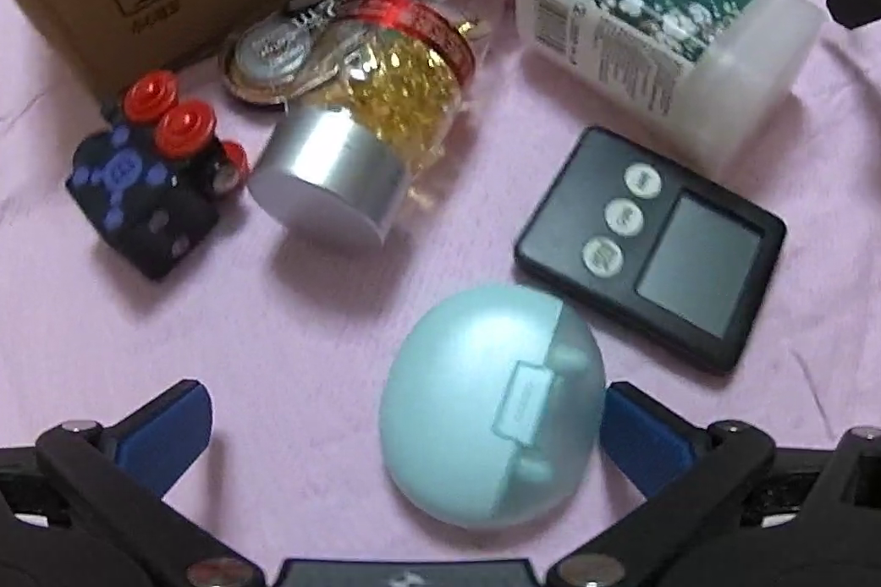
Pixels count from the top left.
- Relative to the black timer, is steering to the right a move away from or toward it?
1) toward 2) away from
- 1) toward
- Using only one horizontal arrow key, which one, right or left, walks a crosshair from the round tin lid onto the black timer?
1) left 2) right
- 2) right
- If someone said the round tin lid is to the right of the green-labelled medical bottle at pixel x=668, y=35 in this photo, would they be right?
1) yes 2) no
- 2) no
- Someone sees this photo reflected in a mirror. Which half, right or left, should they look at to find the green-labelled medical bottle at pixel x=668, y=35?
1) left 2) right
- 1) left
